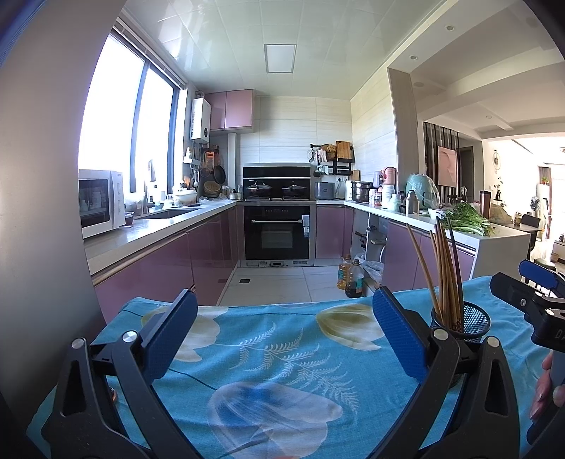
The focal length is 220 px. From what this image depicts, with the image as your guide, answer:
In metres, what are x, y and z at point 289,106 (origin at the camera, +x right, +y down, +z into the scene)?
(0.069, -1.716, 2.717)

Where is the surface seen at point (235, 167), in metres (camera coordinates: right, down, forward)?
(-0.666, -0.815, 2.808)

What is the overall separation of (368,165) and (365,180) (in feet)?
0.701

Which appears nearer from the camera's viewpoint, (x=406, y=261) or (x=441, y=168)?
(x=406, y=261)

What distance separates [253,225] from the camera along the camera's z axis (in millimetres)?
2469

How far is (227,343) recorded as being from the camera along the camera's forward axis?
295 millimetres

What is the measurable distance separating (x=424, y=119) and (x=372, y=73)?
1655 millimetres

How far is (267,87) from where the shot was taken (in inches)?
93.13

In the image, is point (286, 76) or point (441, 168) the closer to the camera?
point (286, 76)

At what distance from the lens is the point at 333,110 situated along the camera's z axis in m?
2.746

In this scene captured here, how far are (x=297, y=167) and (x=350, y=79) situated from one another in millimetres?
1345

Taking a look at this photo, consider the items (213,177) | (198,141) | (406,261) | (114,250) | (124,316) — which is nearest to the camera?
(124,316)

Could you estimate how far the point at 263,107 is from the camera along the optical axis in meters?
2.709

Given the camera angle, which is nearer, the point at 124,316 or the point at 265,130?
the point at 124,316

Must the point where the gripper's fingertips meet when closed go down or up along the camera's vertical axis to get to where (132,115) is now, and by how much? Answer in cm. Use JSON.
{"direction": "up", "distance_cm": 94.0}

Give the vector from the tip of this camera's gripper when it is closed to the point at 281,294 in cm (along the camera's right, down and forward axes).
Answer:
(-2.9, 56.4, 179.1)

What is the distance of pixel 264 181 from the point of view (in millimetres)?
2661

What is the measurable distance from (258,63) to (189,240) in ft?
6.263

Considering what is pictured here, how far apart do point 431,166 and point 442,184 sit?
387 mm

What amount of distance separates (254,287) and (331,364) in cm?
186.7

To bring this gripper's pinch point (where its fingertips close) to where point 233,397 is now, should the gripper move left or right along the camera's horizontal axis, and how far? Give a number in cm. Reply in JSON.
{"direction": "left", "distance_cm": 6.0}

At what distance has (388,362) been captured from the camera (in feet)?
0.797

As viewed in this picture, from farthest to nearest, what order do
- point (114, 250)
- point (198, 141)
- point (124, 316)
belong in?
point (198, 141) → point (114, 250) → point (124, 316)

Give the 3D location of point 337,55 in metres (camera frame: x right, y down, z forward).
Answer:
(0.504, -1.670, 1.562)

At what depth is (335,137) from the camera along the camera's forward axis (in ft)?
9.258

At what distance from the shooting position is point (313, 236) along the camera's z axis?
2506 millimetres

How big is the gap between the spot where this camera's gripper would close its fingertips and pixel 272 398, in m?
0.179
